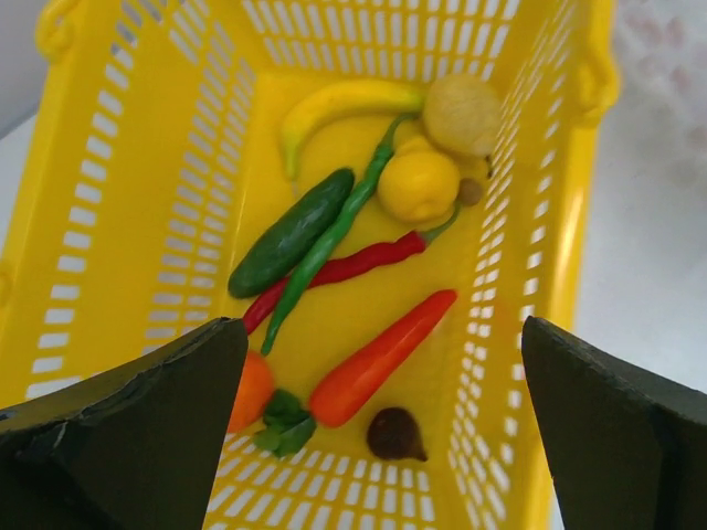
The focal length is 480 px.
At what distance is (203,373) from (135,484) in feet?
0.11

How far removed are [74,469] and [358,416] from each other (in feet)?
1.32

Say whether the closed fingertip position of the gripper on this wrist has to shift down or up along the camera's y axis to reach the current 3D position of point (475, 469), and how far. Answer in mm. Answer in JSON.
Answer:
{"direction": "down", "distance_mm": 121}

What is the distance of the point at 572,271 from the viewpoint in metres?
0.24

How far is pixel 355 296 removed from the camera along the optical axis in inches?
18.83

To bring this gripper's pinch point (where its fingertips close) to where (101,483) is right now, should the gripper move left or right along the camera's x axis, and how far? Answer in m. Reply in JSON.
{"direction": "left", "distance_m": 0.048}

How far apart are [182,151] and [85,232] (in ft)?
0.40

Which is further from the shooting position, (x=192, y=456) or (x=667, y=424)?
(x=192, y=456)

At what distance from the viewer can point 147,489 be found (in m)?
0.09

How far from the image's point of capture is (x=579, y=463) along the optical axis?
0.10 meters

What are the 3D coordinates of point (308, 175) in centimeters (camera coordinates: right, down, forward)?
(-4.7, -9.3, 50.3)

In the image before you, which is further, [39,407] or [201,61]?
[201,61]

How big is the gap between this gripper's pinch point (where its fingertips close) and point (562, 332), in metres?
0.06

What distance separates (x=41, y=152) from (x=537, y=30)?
345 mm

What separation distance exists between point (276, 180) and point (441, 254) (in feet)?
0.62

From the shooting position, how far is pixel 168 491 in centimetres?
10.1

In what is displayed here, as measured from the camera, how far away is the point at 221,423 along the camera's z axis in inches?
5.21

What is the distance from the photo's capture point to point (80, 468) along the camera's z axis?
73mm

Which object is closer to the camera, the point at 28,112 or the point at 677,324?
the point at 677,324

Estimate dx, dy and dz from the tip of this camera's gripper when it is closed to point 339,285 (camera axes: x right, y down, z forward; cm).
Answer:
(-2.2, 0.0, 33.4)

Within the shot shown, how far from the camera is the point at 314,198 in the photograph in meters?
0.47

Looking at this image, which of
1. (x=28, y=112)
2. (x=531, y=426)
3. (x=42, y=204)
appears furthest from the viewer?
(x=28, y=112)

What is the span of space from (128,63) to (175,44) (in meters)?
0.05

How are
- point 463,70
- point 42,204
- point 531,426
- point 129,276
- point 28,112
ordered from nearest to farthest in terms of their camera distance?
point 531,426
point 42,204
point 129,276
point 463,70
point 28,112

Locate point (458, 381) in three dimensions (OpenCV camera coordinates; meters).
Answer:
(0.096, 0.107, 0.430)

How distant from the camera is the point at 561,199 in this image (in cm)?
24.8

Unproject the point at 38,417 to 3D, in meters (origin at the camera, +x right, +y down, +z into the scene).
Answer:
(-0.047, 0.023, 0.073)
